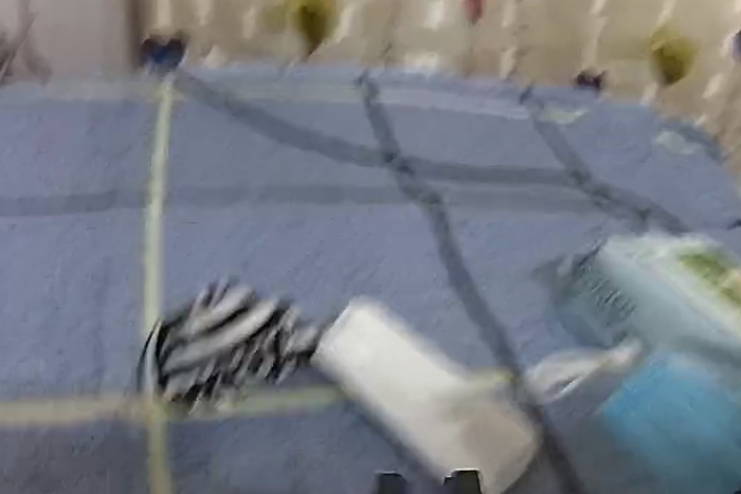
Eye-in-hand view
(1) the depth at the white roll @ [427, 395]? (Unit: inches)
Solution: Around 10.6 in.
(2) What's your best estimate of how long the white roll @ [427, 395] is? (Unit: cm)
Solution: Approximately 10.2 cm.
